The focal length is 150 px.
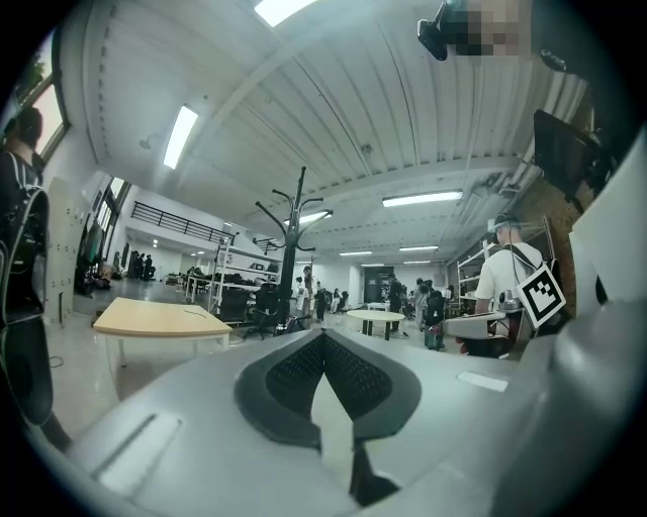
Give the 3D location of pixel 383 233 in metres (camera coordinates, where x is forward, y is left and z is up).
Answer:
(4.438, -1.872, 0.692)

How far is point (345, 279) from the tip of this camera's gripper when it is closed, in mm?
5343

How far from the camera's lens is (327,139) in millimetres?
1614

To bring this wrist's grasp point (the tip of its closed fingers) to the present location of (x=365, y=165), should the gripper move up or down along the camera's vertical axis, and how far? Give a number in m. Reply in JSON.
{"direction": "up", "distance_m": 1.368}

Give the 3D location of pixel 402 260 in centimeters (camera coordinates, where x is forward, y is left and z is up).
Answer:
(512.5, -290.8, -13.4)

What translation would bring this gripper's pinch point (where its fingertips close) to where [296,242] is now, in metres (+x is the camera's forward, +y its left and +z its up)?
(0.604, 0.130, 0.118)

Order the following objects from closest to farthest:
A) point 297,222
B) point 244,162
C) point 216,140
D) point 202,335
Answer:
point 297,222 < point 202,335 < point 216,140 < point 244,162

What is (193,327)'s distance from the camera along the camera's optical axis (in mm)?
907

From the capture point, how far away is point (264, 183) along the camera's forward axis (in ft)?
8.271

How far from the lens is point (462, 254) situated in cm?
450.3

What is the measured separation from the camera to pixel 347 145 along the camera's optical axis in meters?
1.680

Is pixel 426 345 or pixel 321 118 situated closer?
pixel 321 118

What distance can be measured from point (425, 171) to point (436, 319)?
2.974 m

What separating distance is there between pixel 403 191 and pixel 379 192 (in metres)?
0.485

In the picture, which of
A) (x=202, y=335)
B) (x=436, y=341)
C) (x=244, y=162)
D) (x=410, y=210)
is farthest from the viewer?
(x=410, y=210)

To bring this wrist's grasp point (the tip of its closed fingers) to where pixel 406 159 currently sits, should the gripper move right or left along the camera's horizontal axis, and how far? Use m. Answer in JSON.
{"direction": "right", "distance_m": 1.160}

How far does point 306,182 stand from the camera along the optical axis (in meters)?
2.466

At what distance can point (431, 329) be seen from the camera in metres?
2.575

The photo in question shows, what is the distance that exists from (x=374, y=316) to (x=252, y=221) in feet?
11.945

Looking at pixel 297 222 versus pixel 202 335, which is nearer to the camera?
pixel 297 222

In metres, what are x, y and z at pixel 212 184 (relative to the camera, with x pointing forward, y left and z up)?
(2.444, 2.145, 1.417)

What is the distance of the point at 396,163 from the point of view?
184.7 cm

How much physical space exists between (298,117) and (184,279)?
6.858 metres

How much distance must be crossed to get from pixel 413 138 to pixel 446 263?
533.4 centimetres

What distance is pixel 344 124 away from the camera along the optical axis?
4.554 ft

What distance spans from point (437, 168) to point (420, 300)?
3278 mm

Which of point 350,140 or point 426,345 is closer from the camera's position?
point 350,140
